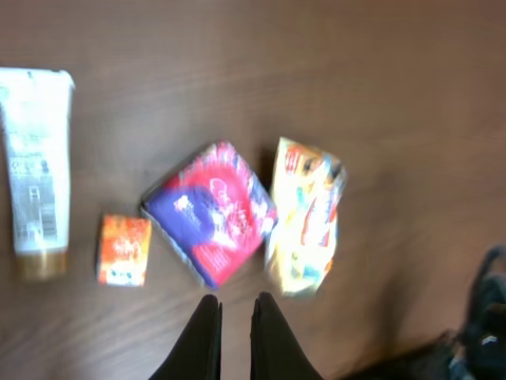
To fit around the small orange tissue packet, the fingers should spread 52 mm.
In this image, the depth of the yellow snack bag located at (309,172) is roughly 425 mm.
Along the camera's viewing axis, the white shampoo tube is 332 mm out.
